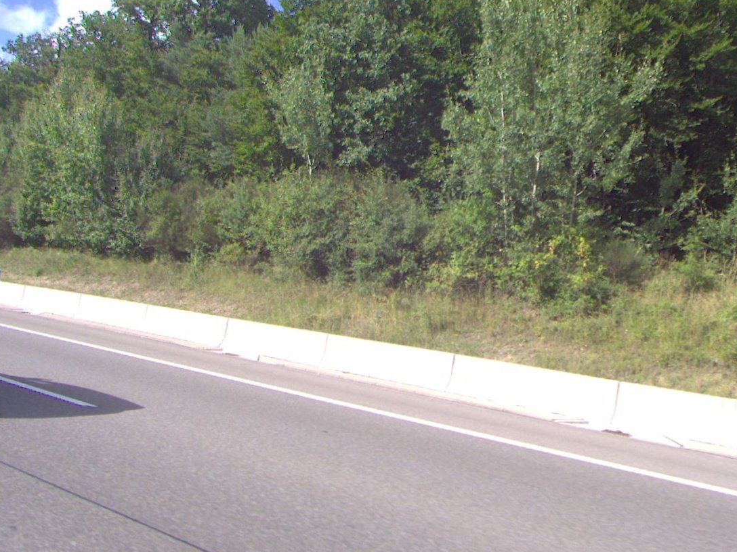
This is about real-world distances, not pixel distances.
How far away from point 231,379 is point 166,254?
17993 millimetres

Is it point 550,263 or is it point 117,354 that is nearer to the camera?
point 117,354

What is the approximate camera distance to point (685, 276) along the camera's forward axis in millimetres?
16878

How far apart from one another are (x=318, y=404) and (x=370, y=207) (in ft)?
41.1

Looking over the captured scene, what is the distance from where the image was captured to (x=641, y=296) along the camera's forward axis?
1753 cm

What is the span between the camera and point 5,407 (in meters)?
6.87

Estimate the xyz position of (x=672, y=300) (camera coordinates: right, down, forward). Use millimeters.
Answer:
(8061, 587, 16955)

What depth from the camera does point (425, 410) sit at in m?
11.1

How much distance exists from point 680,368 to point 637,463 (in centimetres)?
731

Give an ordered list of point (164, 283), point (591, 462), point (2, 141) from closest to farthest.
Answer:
1. point (591, 462)
2. point (164, 283)
3. point (2, 141)

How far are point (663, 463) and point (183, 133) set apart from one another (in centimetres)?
4757

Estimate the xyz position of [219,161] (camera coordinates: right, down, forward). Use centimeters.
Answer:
(-989, -736, 4691)

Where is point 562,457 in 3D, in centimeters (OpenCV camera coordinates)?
(245, 221, 812)

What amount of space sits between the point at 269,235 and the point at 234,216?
1999 mm

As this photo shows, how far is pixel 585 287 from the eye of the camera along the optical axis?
58.1ft

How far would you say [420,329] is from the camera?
19360 millimetres

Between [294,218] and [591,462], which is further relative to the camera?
[294,218]

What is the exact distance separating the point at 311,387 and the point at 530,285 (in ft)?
31.6

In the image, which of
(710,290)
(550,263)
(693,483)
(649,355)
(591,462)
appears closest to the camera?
(693,483)

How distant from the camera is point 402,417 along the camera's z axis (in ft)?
32.9

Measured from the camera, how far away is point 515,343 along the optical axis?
17783mm

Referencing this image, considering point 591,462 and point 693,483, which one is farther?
point 591,462

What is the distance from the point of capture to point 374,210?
73.1 feet
